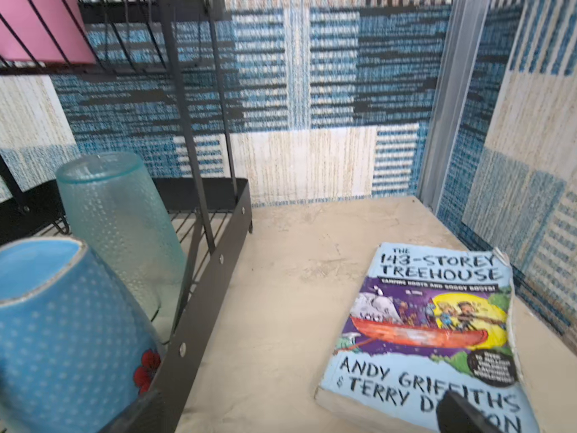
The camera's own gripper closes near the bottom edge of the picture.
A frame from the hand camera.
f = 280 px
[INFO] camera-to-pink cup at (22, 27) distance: 20 cm
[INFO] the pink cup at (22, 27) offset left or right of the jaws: 20 cm to the left
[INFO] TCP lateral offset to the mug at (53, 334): 11 cm to the left
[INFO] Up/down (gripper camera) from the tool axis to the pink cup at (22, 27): Up
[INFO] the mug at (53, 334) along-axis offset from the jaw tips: 4 cm
